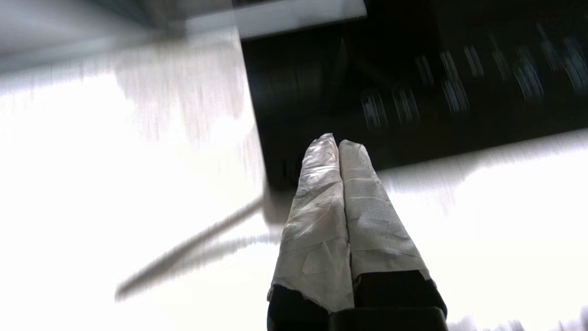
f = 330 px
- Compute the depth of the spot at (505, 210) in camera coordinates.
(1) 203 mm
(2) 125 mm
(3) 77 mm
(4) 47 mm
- 1
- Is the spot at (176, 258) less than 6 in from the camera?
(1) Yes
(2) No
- 2
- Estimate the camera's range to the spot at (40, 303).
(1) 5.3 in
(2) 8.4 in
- 2
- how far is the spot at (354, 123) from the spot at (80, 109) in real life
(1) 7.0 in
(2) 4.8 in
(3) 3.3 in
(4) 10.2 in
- 1
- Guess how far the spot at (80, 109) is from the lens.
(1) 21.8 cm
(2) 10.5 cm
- 1
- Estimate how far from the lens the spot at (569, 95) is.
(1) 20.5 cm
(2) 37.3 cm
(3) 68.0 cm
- 1
